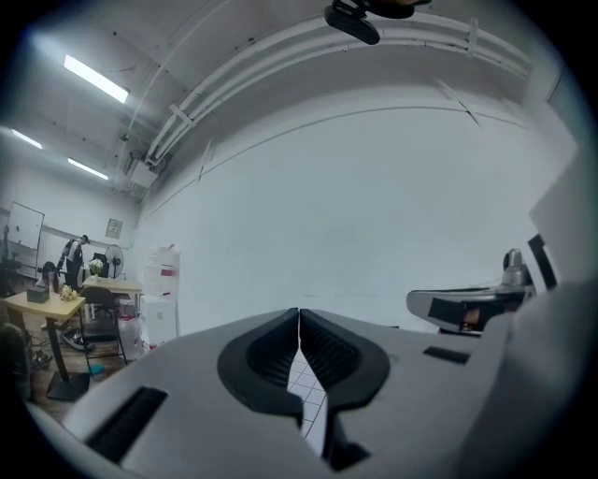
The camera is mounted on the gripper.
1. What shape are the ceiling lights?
Long, narrow rectangles
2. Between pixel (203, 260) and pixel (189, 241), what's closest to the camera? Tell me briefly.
Looks like pixel (203, 260).
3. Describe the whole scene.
A fisheye view looks past a gripper with black fingers toward a large, blank pale wall. On the left are wooden-topped tables, a dark chair, a standing fan and a whiteboard, with bright lights on the ceiling. Another piece of equipment in a similar pale color can be seen on the right.
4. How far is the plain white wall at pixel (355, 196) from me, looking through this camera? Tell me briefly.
Looks like 24.8 inches.
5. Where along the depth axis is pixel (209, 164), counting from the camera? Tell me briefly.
Close to 53.0 inches.
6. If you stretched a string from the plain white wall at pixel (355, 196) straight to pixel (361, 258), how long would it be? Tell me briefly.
That's roughly 11.5 inches.
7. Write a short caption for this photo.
Gripper view of a white-walled workroom
